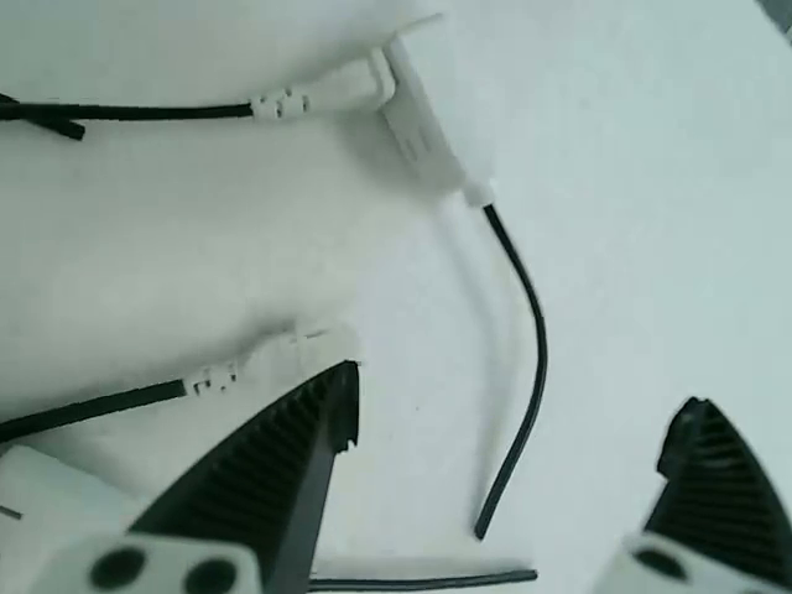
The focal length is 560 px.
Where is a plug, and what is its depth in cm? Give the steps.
Location: (430, 114)
Edge pixels: (402, 30), (457, 189)
Apparent size = √((457 − 402)² + (189 − 30)²) = 168 px
Real size ≈ 4.9 cm
Depth = focal length × real size / apparent size = 560 × 4.9 / 168 = 16.3 cm
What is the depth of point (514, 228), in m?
0.200
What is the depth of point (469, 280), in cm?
19.7
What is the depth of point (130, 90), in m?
0.161
